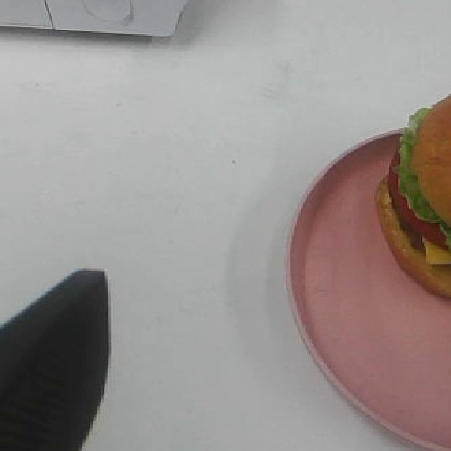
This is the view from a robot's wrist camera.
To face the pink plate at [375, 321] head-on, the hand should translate 4.3 centimeters to the right and 15.3 centimeters down.
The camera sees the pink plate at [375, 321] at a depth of 37.5 centimeters.
